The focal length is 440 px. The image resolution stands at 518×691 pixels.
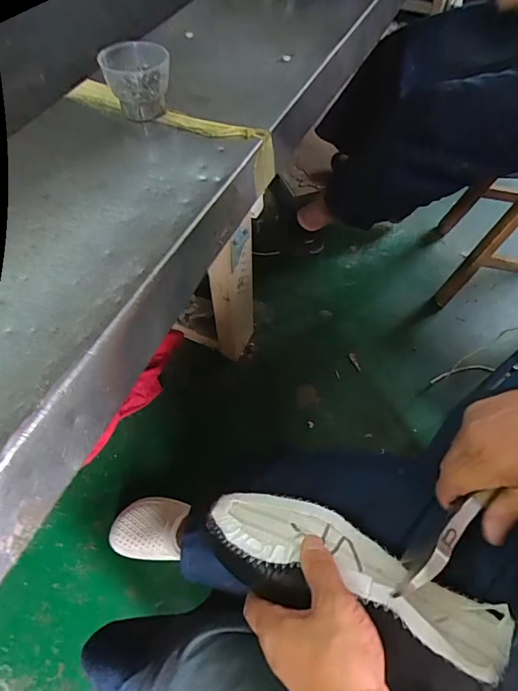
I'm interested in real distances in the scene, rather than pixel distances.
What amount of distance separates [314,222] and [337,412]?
0.51 meters

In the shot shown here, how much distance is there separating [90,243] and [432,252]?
3.784ft

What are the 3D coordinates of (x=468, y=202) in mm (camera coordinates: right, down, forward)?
(571, -388, 1197)

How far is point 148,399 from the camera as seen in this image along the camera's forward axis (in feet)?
3.41

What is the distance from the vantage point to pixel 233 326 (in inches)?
38.79

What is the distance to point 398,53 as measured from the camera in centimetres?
82.3

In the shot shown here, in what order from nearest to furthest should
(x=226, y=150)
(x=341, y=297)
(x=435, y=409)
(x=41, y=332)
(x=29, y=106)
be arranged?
(x=41, y=332) < (x=226, y=150) < (x=29, y=106) < (x=435, y=409) < (x=341, y=297)

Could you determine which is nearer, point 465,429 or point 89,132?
point 465,429

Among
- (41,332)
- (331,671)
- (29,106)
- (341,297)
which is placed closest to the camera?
(331,671)

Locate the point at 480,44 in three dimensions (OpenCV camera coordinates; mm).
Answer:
(380, -516, 752)

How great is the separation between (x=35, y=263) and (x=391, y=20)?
77.4 cm

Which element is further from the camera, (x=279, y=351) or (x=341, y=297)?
(x=341, y=297)

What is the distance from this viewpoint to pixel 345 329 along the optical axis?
3.766 feet

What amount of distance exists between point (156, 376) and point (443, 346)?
2.338 ft

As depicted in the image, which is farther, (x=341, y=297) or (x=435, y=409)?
(x=341, y=297)

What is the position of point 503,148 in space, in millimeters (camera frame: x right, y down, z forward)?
(433, -349, 778)

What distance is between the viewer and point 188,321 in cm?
103.2

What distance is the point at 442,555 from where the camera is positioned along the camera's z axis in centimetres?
31.6

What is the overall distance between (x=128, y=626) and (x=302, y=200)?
3.584 feet

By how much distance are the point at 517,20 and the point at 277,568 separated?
2.904 ft

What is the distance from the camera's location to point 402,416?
101.4 cm

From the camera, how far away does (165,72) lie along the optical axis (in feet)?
1.38

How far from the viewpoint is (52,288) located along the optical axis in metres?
0.33
